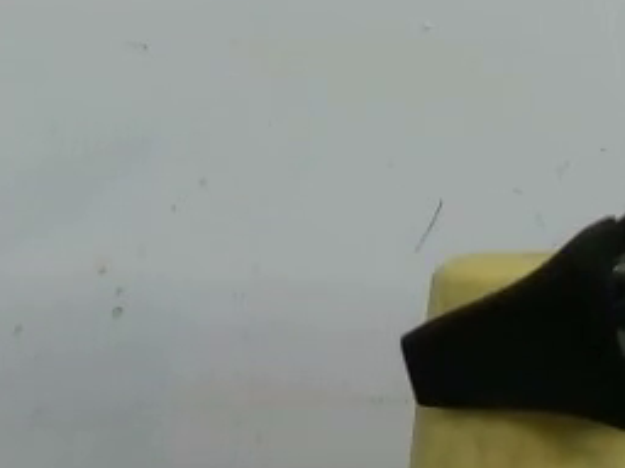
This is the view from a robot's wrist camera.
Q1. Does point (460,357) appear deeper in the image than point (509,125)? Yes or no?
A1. no

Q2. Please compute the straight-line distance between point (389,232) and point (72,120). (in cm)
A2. 14.6cm

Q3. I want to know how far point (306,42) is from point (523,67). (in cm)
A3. 10.0cm

